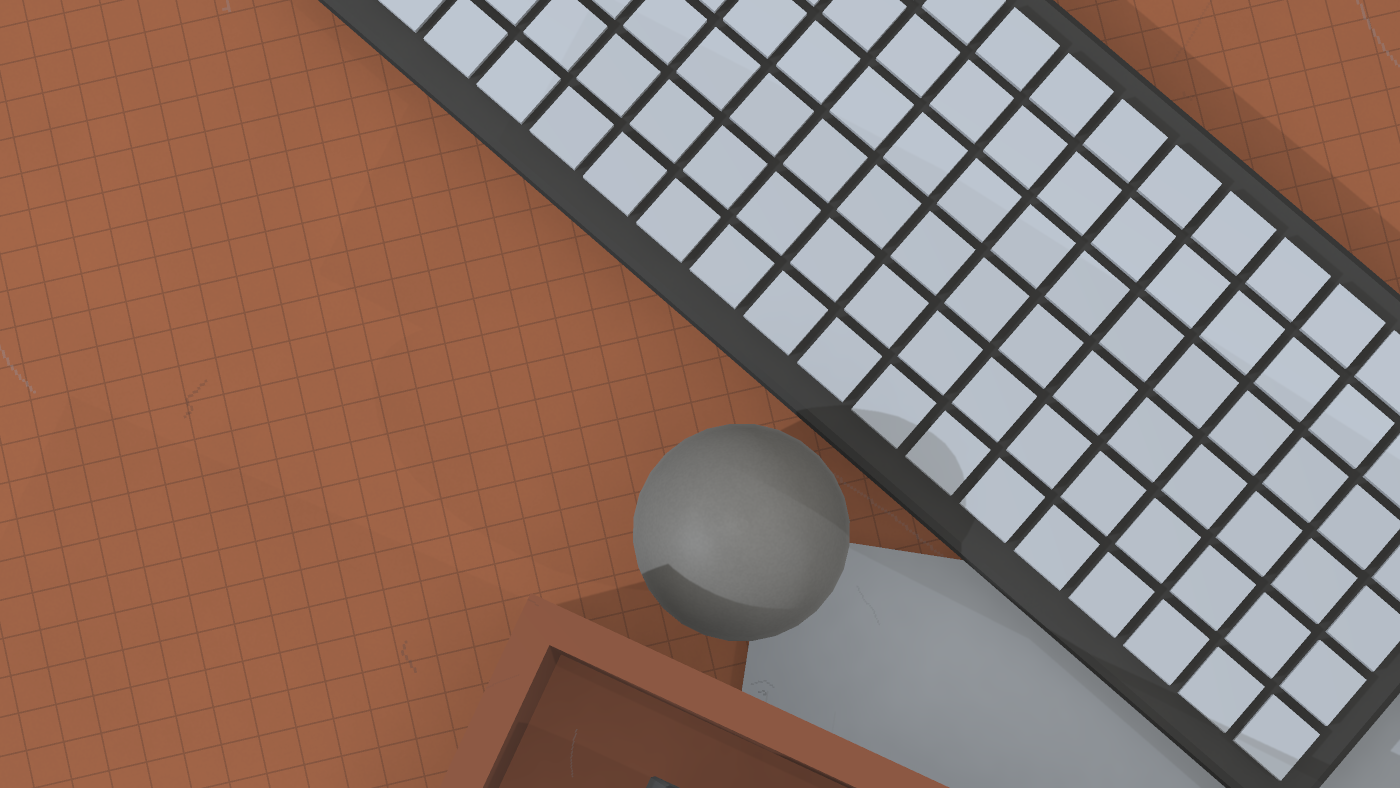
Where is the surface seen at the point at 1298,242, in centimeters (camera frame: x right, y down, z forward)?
(16.0, -4.1, 91.2)

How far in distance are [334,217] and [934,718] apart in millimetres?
212

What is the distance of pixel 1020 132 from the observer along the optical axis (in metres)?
0.912

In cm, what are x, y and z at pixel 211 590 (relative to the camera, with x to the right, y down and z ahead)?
(-13.2, 5.3, 91.8)

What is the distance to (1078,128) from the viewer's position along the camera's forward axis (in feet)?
2.994

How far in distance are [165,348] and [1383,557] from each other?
13.06 inches

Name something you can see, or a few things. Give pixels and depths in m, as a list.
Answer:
- ball (741, 532): 0.861 m

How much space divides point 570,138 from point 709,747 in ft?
0.547

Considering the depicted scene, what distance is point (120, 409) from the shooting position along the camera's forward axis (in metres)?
0.924

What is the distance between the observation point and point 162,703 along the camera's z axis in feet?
3.002

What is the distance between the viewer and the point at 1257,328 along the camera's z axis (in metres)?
0.907

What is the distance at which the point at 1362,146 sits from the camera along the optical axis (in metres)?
0.932

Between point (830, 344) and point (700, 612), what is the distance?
8.4 cm

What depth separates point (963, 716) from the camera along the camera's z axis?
0.913m

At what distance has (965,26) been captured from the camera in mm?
916
